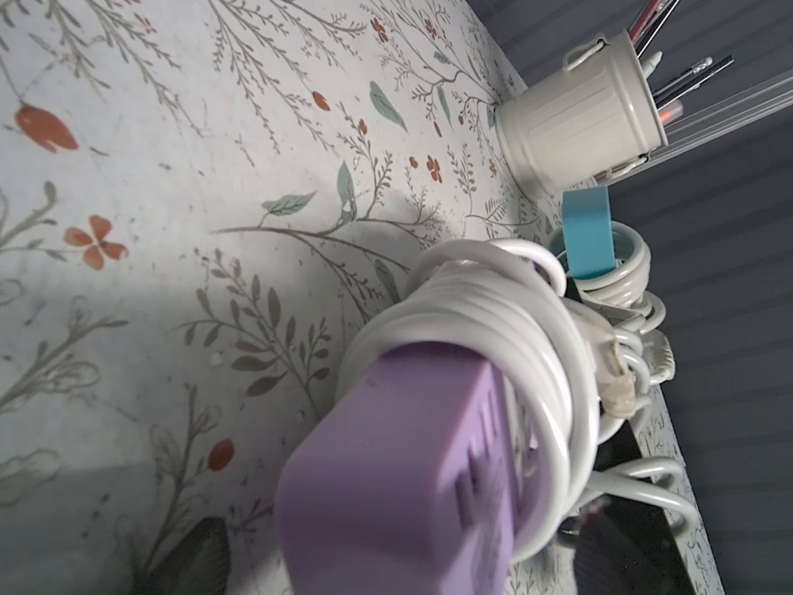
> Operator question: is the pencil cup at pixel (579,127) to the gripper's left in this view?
no
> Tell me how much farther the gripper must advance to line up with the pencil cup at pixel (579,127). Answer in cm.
31.2 centimeters
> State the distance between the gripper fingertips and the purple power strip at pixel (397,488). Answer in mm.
28 millimeters
